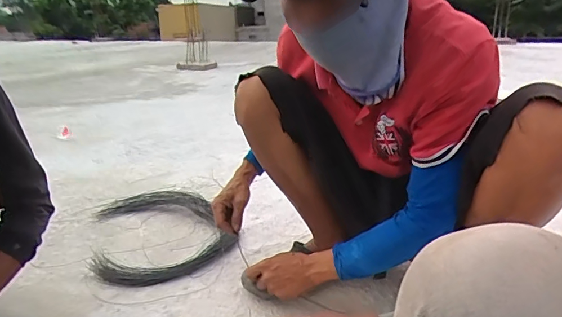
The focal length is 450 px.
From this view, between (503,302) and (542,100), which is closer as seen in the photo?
(503,302)

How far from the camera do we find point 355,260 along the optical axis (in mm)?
786

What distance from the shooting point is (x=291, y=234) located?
4.014 ft

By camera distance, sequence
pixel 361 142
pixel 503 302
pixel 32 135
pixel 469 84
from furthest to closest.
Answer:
pixel 32 135, pixel 361 142, pixel 469 84, pixel 503 302

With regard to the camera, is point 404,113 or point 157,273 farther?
point 157,273

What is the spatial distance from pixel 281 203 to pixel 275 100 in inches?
28.06

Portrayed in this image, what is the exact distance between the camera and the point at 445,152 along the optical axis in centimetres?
64.1

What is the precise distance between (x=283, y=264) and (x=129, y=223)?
0.646m

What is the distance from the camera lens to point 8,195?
787 mm

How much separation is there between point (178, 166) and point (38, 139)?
1.061m

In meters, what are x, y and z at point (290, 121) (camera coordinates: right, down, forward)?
(0.017, -0.065, 0.789)

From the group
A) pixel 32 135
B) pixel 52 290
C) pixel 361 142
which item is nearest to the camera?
pixel 361 142

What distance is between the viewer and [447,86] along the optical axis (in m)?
0.619

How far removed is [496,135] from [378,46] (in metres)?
0.194

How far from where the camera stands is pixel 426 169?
674 millimetres

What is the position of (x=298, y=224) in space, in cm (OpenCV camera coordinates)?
(5.0, 18.4, 126.3)

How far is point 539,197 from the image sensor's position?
595 mm

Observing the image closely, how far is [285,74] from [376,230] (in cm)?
31.9

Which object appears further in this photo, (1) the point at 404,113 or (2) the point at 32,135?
(2) the point at 32,135

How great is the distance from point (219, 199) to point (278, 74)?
1.057 ft

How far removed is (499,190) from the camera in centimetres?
60.6

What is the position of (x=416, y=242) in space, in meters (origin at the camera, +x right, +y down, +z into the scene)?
(0.212, 0.131, 0.705)

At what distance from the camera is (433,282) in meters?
0.223
